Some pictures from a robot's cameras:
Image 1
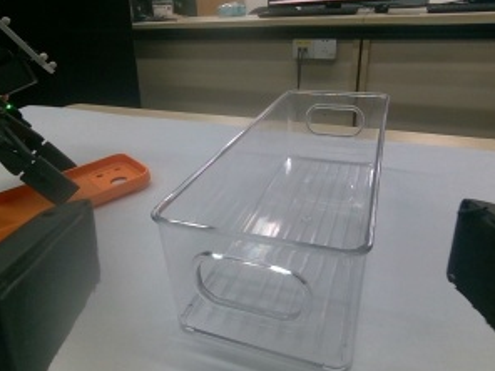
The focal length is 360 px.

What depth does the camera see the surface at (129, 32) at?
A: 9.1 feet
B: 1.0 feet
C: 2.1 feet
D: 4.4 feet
D
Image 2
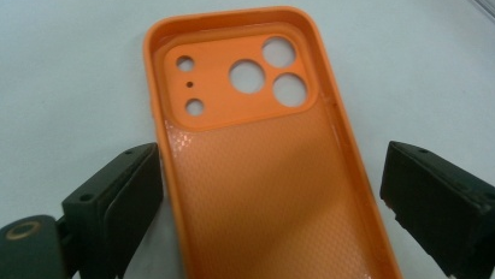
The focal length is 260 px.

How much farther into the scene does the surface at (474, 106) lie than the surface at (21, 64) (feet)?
0.1 feet
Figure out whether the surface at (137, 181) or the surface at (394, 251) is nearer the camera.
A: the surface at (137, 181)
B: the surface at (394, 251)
A
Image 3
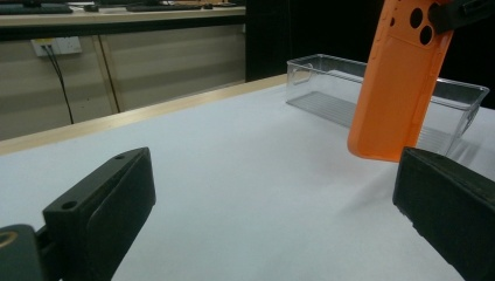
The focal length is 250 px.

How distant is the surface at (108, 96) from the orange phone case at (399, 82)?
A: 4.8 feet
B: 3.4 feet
A
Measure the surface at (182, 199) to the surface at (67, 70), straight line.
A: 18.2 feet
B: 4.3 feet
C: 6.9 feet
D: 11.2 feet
B
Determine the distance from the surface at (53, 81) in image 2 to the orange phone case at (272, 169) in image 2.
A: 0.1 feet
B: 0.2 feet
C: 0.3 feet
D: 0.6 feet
C
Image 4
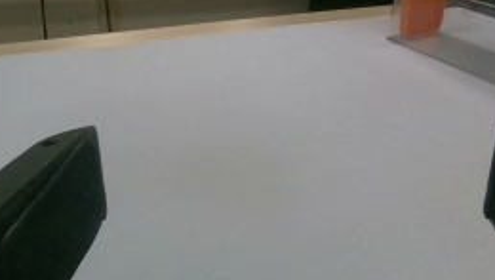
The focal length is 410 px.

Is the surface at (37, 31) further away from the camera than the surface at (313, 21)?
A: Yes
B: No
A
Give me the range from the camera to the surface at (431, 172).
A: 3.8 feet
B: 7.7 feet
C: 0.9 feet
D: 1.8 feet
C
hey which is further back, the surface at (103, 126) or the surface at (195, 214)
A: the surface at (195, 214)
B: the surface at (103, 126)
B
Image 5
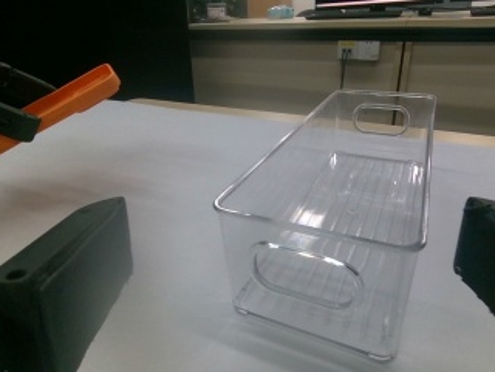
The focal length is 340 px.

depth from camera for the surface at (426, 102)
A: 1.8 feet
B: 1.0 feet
B
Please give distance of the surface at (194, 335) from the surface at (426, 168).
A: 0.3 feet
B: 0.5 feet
B
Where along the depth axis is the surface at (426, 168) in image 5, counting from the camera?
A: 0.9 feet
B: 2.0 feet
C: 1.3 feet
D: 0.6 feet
D
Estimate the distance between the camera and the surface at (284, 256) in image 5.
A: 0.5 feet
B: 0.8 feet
A
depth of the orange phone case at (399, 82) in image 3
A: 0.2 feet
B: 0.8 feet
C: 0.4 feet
B
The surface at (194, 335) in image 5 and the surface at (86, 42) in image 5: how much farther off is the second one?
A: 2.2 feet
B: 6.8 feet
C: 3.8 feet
C
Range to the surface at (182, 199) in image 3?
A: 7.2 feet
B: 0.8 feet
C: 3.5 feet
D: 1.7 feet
B
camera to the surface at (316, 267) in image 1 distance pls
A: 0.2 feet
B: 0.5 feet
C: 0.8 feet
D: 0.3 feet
B
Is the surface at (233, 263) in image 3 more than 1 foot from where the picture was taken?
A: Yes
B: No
B
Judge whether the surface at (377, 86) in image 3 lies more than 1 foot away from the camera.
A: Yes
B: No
B
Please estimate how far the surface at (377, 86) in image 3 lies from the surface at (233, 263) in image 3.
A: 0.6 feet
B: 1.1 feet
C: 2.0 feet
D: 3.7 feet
A
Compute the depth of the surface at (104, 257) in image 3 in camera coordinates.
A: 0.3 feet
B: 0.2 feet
B
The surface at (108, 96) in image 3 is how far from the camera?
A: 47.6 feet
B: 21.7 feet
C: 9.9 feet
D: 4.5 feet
D
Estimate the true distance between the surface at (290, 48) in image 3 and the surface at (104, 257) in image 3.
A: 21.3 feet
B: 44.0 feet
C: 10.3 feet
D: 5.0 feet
D
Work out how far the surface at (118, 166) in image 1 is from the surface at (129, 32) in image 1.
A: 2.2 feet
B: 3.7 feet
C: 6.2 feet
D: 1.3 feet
B
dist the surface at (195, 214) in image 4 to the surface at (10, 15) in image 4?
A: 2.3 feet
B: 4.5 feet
B
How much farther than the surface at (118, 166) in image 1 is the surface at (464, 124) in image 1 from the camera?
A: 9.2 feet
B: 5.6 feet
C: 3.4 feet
C
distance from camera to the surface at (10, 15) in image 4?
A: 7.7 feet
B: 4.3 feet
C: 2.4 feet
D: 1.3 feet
B
